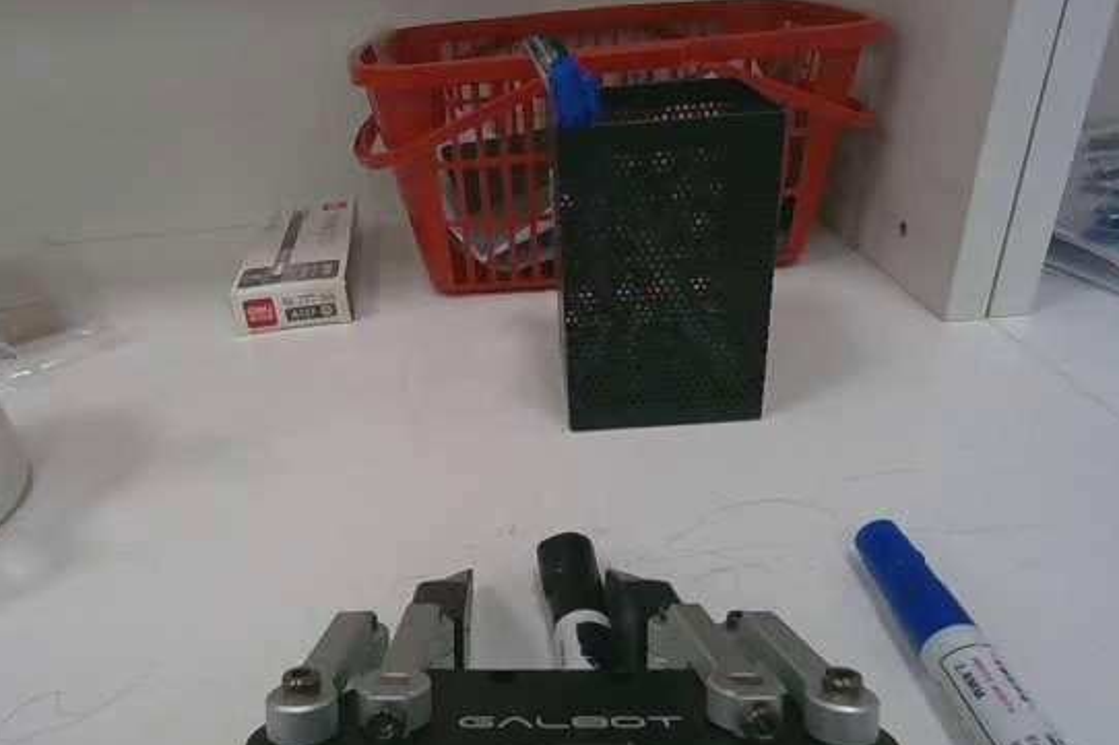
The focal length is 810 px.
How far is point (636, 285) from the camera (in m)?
0.267
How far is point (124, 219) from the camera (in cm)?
55.0
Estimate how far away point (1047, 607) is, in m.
0.211
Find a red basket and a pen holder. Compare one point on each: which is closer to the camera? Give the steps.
Red basket: pixel (455, 89), depth ≈ 35.6 cm
Pen holder: pixel (665, 190), depth ≈ 24.9 cm
Comparison: 24.9 < 35.6
Closer to the camera: pen holder
